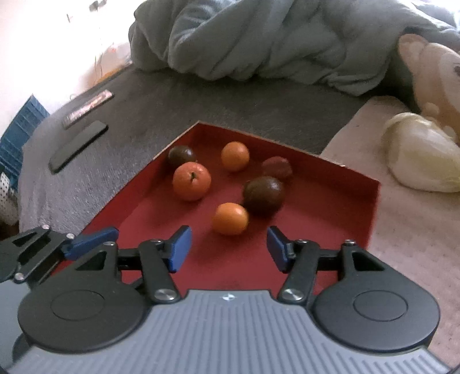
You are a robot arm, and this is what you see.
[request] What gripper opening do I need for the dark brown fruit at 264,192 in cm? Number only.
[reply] 3.9
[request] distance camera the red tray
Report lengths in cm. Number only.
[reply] 20.2
